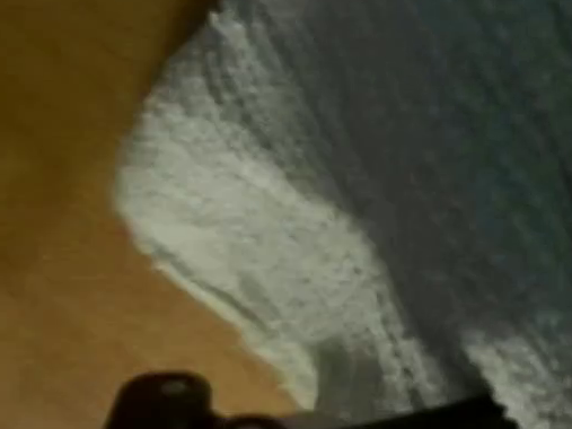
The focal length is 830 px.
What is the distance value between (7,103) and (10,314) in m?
0.07

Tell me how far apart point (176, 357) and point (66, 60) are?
9.2cm

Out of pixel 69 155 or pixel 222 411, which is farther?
pixel 222 411

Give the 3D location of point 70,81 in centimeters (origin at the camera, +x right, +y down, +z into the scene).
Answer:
(-5.7, -3.5, 22.7)

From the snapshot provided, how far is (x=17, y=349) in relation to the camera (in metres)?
0.26

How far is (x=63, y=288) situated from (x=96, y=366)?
2.8 cm

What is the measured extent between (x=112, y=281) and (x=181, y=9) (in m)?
0.08

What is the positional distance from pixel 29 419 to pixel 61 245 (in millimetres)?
65

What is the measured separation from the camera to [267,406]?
25.5 centimetres

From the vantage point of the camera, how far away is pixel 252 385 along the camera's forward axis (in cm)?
25.3

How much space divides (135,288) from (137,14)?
79mm

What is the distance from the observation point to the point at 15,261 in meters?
0.25

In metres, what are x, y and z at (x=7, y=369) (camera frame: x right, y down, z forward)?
(-0.087, 0.049, 0.265)

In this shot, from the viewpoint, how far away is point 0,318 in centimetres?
25.9

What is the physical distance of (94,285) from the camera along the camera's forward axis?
25.0cm

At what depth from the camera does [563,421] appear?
13.0cm

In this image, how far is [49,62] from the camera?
22.6 centimetres

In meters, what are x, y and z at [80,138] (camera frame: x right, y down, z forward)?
(-0.056, -0.021, 0.233)

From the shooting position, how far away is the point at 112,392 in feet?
0.86
